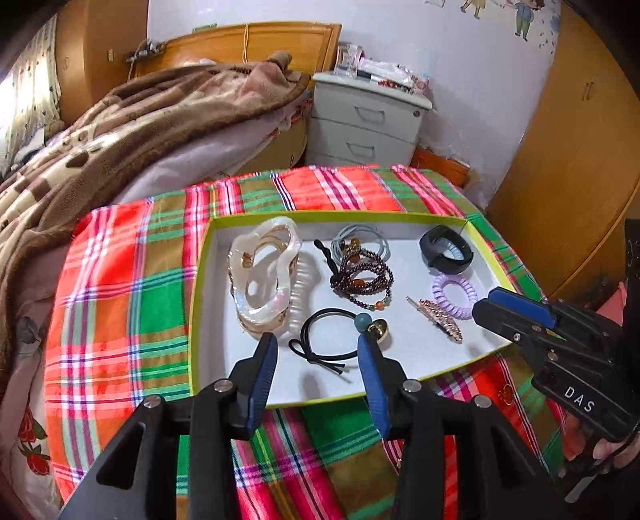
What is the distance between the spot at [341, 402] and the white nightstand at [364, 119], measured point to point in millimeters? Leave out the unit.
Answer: 834
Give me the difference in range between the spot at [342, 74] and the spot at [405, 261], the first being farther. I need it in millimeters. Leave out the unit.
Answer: 399
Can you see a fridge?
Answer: no
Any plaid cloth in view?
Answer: yes
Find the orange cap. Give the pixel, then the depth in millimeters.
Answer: no orange cap in this image
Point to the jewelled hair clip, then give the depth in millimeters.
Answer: [437, 320], 190 millimeters
